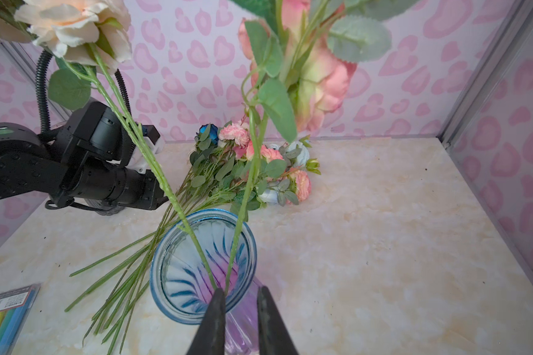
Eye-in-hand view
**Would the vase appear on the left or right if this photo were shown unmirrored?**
Left

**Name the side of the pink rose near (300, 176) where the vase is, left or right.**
Left

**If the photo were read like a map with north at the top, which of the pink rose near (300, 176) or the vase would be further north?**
The pink rose

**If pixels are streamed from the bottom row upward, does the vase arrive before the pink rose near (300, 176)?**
Yes

